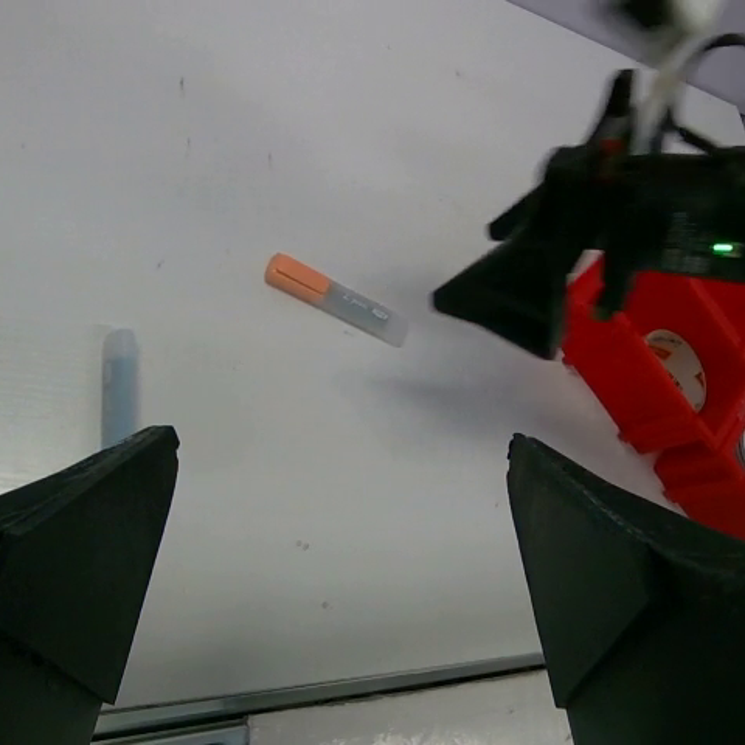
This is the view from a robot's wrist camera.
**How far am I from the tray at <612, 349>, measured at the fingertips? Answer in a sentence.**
I estimate 42.8 cm.

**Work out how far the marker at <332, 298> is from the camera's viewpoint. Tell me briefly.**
Approximately 45.5 cm.

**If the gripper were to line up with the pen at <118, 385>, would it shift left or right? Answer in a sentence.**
I'm going with left.

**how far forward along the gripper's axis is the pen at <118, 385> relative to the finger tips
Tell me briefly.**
14.9 cm forward.

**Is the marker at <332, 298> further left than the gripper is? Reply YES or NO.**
YES.

